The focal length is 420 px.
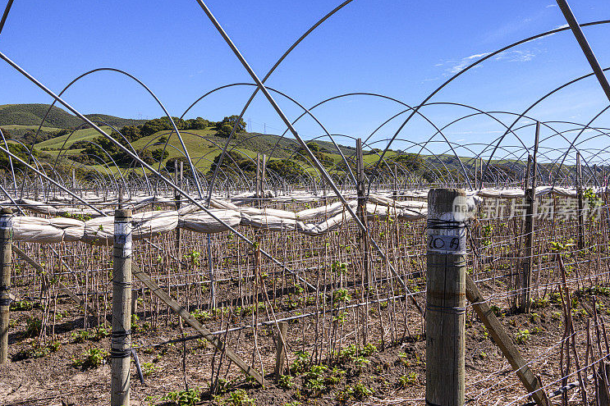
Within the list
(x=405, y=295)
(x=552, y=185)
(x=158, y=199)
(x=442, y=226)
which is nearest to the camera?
(x=442, y=226)

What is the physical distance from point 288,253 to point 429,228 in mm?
6880

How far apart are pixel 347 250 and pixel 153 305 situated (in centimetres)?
306

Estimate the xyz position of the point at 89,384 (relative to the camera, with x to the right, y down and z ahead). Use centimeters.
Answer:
(-195, 164, 382)

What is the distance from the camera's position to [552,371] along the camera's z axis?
12.2ft

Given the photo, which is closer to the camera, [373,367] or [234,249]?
[373,367]

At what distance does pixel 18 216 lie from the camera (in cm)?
427

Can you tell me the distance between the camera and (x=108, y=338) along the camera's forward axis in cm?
498

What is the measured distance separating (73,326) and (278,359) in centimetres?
327

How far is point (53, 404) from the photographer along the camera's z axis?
11.2ft

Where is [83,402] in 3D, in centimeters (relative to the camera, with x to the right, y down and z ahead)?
(-182, 164, 346)

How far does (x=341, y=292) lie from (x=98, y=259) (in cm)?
478

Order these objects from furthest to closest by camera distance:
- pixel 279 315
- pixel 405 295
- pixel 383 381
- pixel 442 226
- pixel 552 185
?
pixel 552 185, pixel 279 315, pixel 405 295, pixel 383 381, pixel 442 226

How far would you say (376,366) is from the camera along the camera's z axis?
3.86m

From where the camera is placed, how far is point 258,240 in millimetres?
4083

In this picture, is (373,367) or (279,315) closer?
(373,367)

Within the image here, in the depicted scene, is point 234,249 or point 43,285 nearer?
point 43,285

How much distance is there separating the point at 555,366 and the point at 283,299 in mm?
3609

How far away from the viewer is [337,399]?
3357mm

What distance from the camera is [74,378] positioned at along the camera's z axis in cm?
396

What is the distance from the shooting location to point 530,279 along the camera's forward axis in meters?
5.60

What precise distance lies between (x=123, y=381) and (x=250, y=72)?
2217 mm

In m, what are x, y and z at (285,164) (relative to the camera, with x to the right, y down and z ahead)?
(-1.53, -3.00, 33.08)
